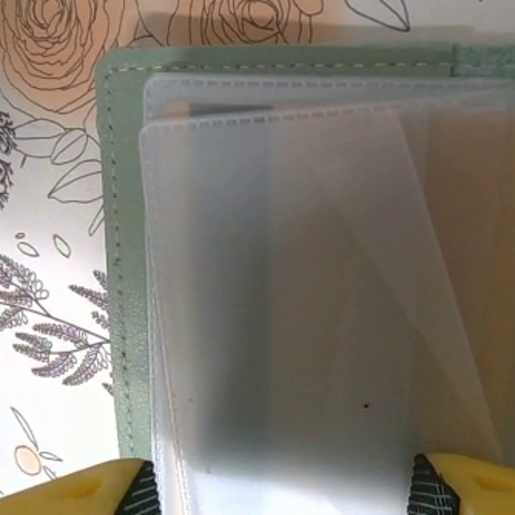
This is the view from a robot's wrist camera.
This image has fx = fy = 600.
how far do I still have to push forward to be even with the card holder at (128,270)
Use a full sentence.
The approach-axis offset between the TCP and the card holder at (128,270) is 3.6 centimeters.
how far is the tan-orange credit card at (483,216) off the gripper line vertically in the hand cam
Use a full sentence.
The end-effector-frame vertical offset from the gripper line to the tan-orange credit card at (483,216) comes out to 4.1 centimeters up.
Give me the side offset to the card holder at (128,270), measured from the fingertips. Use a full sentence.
The arm's lateral step to align the jaws with the card holder at (128,270) is 3.0 centimeters to the left.
